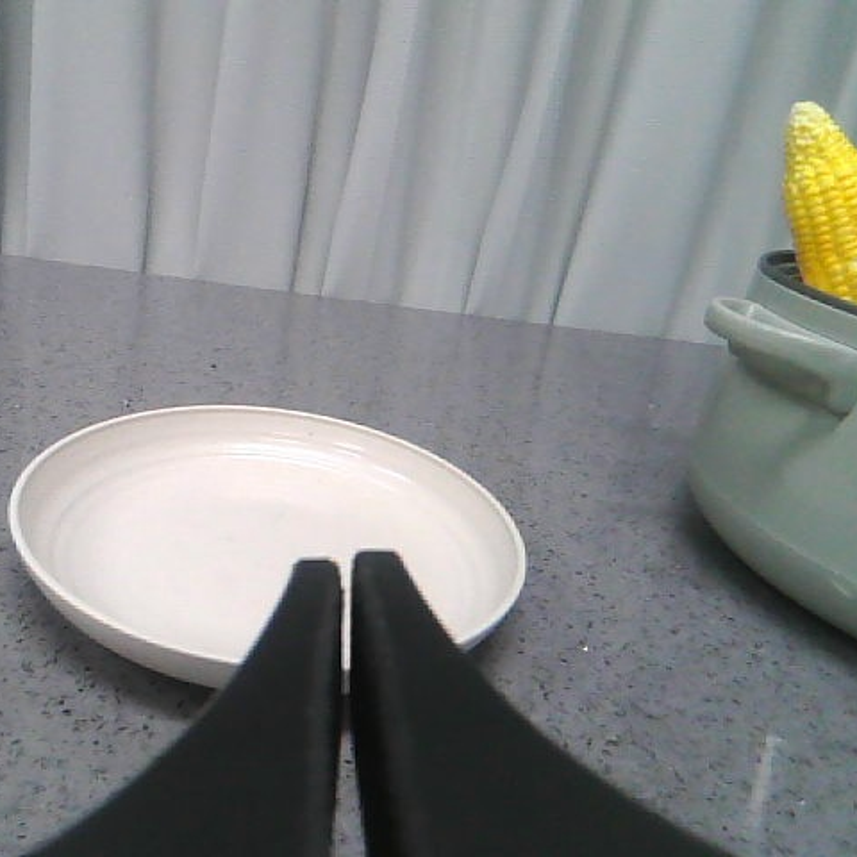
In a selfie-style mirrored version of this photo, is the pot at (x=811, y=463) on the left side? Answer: Yes.
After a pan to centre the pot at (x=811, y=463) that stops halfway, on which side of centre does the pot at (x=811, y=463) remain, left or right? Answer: Right.
